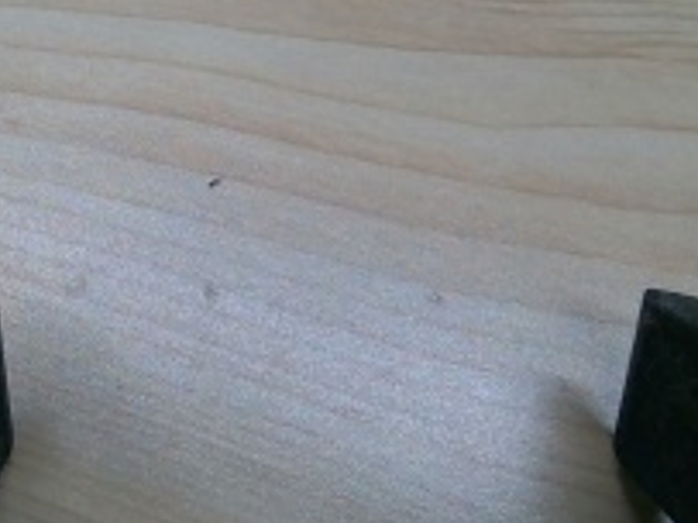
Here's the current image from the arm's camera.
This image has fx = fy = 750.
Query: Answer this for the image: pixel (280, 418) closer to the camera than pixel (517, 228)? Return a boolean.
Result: True
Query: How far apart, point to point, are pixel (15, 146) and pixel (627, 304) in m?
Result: 0.099
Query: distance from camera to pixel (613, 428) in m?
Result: 0.107
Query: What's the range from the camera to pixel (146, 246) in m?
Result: 0.112
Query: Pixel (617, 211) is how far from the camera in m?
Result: 0.125
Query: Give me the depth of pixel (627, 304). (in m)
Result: 0.117
